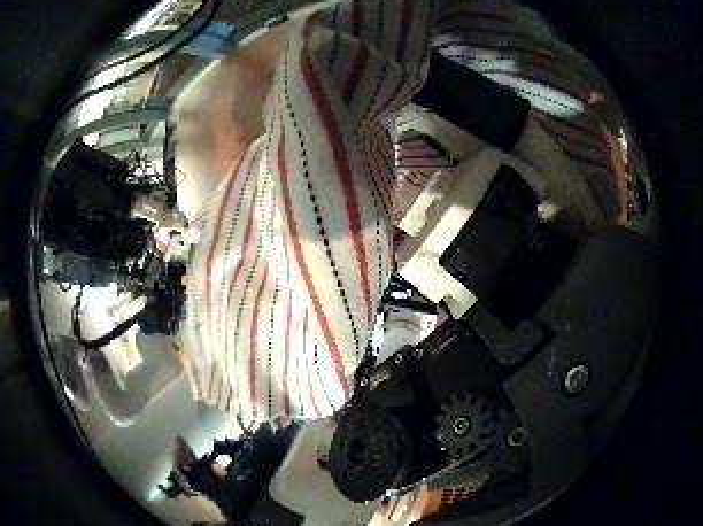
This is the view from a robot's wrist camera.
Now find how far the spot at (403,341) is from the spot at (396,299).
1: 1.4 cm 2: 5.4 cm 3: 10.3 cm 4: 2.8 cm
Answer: 3: 10.3 cm
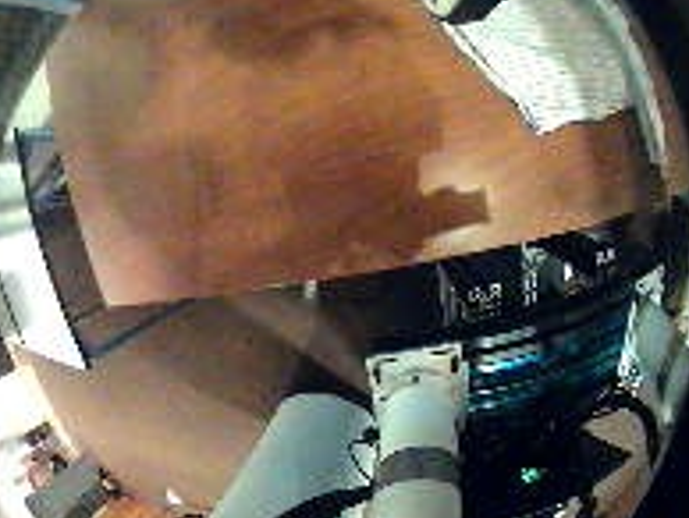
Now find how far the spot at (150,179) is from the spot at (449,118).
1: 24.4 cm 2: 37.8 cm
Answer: 2: 37.8 cm
